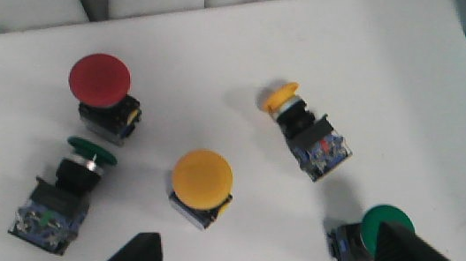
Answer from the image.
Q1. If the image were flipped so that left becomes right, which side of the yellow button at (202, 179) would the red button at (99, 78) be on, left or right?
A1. right

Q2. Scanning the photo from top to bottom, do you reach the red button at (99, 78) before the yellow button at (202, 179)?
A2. yes

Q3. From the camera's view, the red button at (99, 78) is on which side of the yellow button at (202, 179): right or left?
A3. left

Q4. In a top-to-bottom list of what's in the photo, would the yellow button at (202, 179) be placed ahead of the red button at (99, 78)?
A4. no

